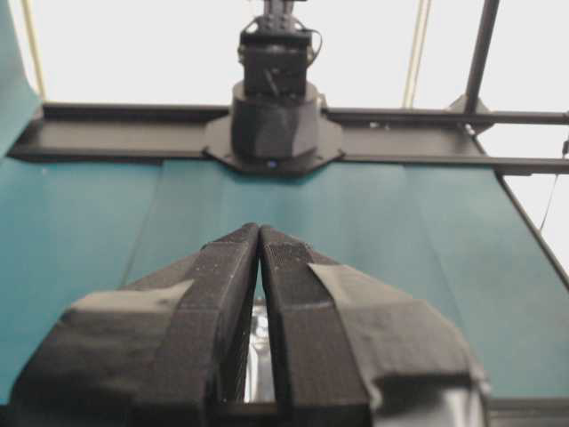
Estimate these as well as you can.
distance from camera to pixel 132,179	29in
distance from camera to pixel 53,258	23in
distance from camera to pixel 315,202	27in
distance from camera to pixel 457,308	21in
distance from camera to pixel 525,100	44in
